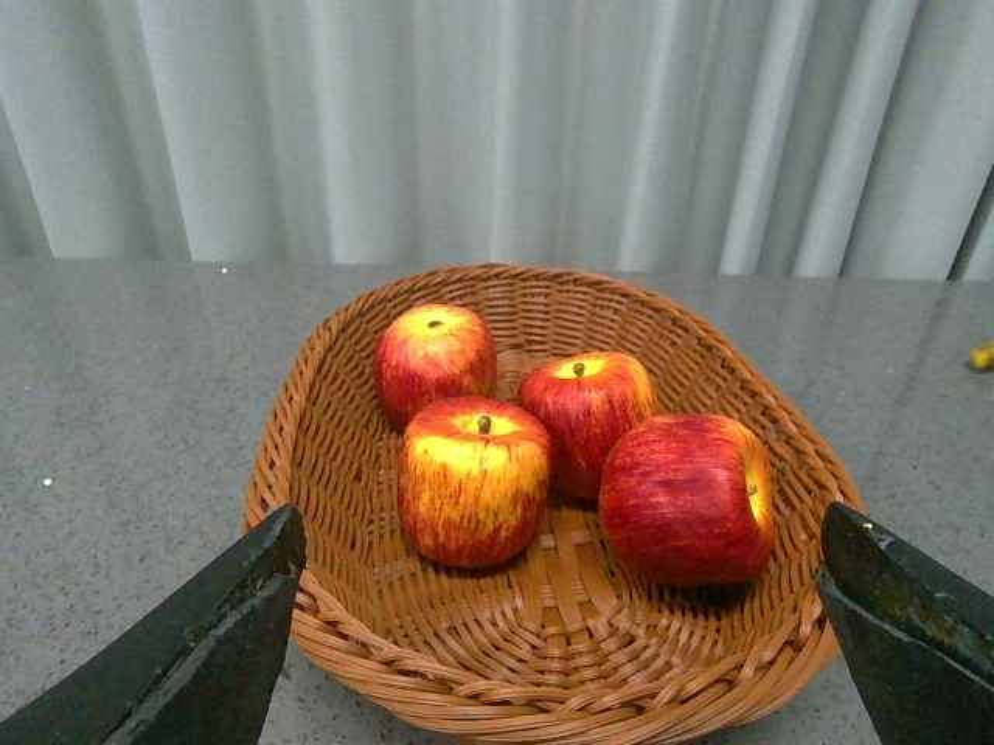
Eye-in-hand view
From the jaws, how far left or right is the apples at pixel (474,481)? -> Measured left/right from the fingertips, the apples at pixel (474,481) sit 1.7 centimetres to the left.
What's the spacing between the jaw tips and the apple basket at pixel (544,280)? -> The apple basket at pixel (544,280) lies roughly 35.9 centimetres from the fingertips.
What advance is still needed to bring the fingertips level with the apples at pixel (474,481)? -> The fingertips would draw level with the apples at pixel (474,481) after a forward move of 11.4 centimetres.
